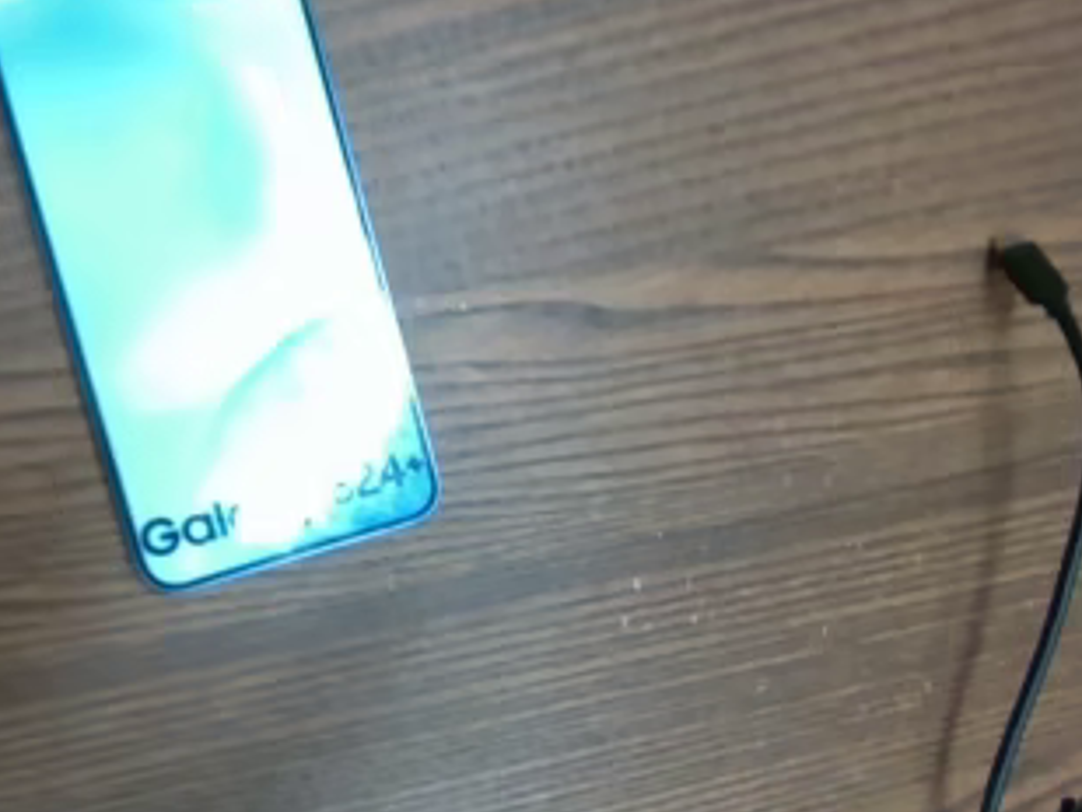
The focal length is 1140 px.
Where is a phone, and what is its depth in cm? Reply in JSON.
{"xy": [162, 71], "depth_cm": 26.9}
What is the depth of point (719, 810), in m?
0.323
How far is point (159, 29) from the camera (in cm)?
26.9
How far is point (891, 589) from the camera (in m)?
0.336
